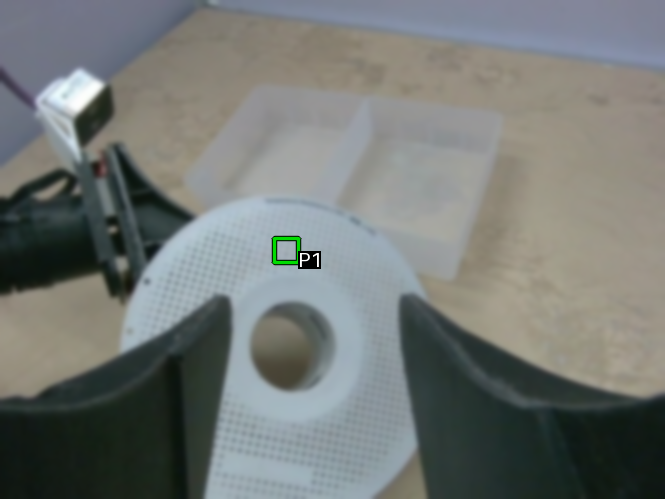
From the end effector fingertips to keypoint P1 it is 5.7 in.
